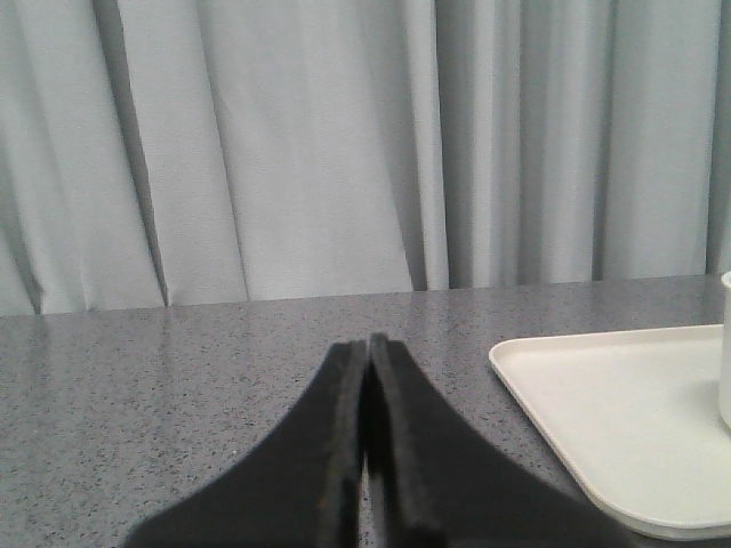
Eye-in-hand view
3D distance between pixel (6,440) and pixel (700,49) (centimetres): 73.2
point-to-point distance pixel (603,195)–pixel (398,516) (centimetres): 69.0
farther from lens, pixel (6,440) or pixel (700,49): pixel (700,49)
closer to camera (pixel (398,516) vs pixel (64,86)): pixel (398,516)
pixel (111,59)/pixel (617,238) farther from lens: pixel (617,238)
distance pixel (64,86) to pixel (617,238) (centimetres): 64.2
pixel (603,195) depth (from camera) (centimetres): 68.8
